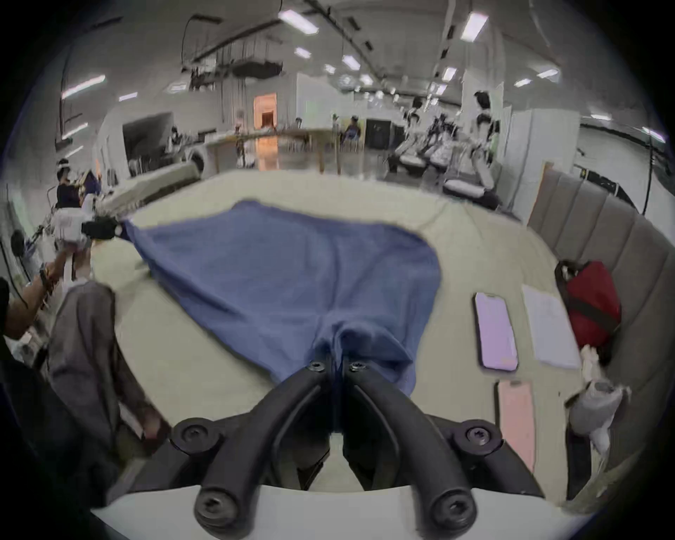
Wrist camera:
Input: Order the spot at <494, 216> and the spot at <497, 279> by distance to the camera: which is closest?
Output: the spot at <497, 279>
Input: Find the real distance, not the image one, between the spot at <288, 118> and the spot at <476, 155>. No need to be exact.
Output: 637 cm
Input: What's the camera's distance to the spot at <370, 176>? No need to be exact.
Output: 311 cm
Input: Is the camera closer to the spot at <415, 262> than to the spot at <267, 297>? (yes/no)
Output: no
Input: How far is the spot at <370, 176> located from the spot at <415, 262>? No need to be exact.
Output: 316 cm
